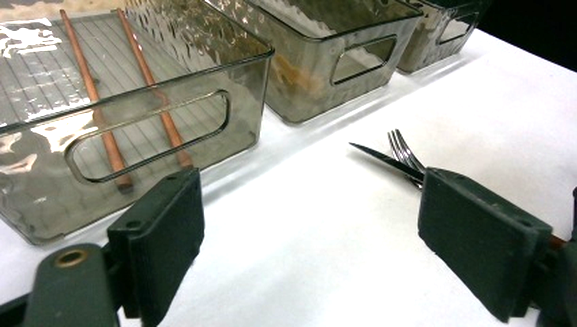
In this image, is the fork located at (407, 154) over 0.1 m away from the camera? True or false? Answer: True.
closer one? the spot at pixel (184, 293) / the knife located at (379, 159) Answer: The spot at pixel (184, 293).
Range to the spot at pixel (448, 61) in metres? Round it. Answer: Approximately 0.39 m.
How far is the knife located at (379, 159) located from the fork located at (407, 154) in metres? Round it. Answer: Approximately 0.03 m.
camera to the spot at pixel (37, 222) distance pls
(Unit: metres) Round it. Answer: Approximately 0.14 m.
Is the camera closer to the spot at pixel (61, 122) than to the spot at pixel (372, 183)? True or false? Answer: True.
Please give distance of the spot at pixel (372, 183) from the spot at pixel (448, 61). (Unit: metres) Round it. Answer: Approximately 0.27 m.
